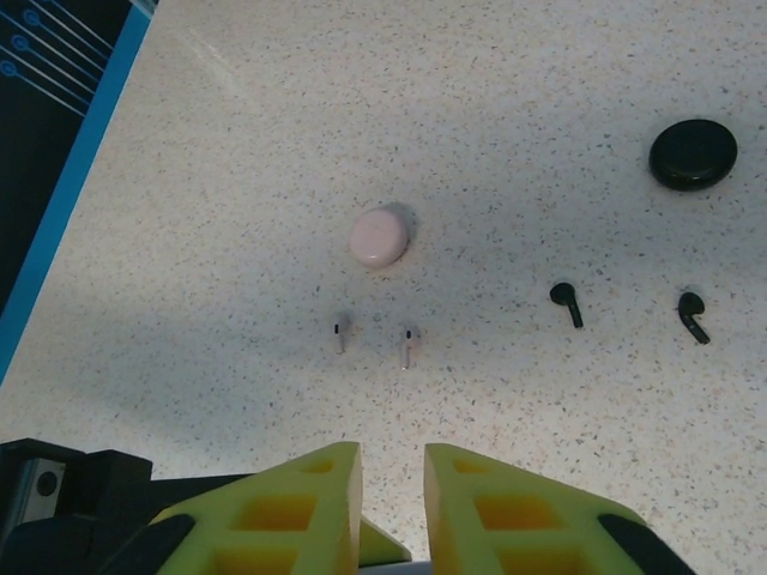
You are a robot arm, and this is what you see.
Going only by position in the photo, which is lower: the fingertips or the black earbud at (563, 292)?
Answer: The fingertips.
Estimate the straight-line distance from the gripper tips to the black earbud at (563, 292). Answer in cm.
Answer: 25.6 cm.
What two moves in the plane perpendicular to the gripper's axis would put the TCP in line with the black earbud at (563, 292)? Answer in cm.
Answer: Right 11.9 cm; down 6.8 cm.
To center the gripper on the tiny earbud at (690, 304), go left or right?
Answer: Right.
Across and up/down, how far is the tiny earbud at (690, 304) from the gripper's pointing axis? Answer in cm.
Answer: Right 18.4 cm; down 6.0 cm.
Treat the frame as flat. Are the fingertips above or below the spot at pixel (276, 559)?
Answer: Above.
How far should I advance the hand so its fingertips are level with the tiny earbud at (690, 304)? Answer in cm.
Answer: 18.3 cm.
